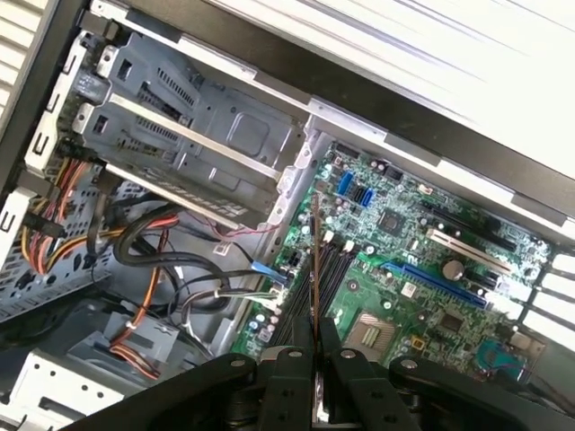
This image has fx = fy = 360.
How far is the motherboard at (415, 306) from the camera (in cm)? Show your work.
Physical span: about 24.9 cm
Edge pixels: (284, 243), (531, 362)
Span in pixels = sqrt((531 - 284)^2 + (362 - 243)^2) = 274 px
Depth = focal length * physical span / span in pixels = 360 * 24.9 / 274 = 32.7 cm
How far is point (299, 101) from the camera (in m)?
0.188
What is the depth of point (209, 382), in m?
0.093
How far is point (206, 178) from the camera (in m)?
0.358
